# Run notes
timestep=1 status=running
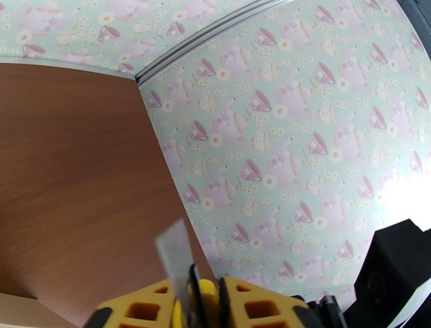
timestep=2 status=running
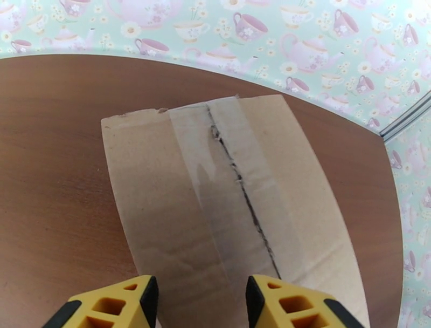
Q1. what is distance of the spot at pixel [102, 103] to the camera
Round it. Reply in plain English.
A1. Its depth is about 31cm.

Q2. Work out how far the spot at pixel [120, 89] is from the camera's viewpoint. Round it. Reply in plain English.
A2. 32cm or so.

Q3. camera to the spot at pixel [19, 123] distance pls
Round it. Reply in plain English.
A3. Looks like 25cm.

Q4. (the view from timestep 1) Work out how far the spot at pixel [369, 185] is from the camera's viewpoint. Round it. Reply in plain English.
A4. It's about 49cm away.

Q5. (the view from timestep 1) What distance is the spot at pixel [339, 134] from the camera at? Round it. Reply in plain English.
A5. 51cm from the camera.

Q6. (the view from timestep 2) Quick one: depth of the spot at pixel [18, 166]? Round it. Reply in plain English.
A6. Approximately 23cm.

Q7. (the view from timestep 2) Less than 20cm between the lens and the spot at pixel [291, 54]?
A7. No

